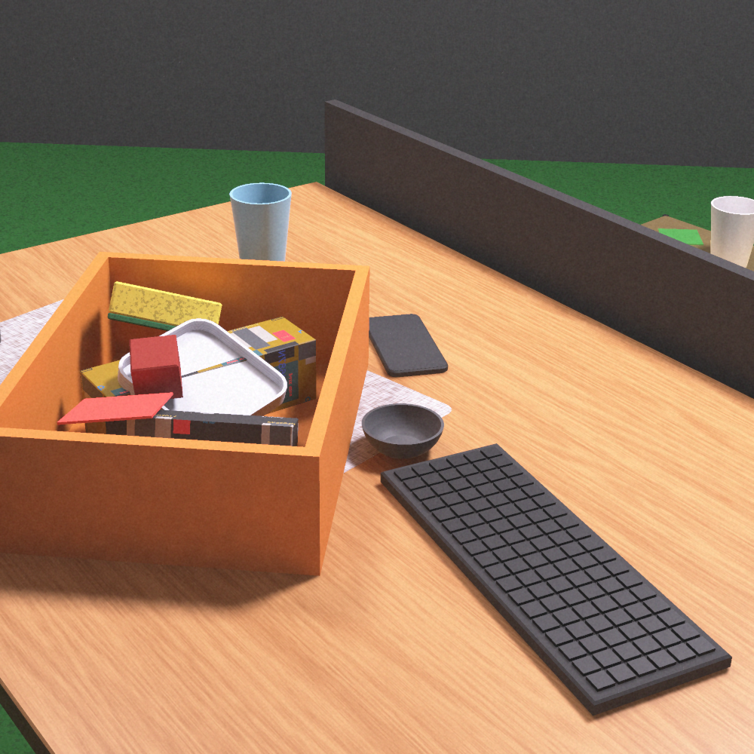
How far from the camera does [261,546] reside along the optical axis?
1.128 metres

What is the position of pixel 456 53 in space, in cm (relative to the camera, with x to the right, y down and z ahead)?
(28.8, -116.8, 477.3)

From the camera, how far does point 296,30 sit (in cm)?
477.0

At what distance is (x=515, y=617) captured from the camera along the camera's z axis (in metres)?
1.070

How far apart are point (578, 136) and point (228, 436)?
12.919ft

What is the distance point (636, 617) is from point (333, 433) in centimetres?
30.8

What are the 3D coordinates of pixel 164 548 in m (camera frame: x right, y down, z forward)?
(-0.183, 0.148, 1.140)

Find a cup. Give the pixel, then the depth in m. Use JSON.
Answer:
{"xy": [261, 220], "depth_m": 1.638}

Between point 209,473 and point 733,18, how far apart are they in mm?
4048

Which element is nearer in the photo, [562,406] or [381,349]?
[562,406]

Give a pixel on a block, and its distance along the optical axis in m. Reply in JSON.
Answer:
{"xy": [156, 366], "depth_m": 1.232}

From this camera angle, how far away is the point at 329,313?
4.753ft

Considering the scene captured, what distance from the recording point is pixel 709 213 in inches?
176.13

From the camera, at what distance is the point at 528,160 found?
4.936 metres

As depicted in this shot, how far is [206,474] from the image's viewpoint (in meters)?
1.100

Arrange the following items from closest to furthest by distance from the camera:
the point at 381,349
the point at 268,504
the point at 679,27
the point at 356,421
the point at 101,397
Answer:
1. the point at 268,504
2. the point at 101,397
3. the point at 356,421
4. the point at 381,349
5. the point at 679,27

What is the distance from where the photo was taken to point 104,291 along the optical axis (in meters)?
1.437

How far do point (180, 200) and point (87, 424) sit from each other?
128.49 inches

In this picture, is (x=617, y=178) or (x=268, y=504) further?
(x=617, y=178)
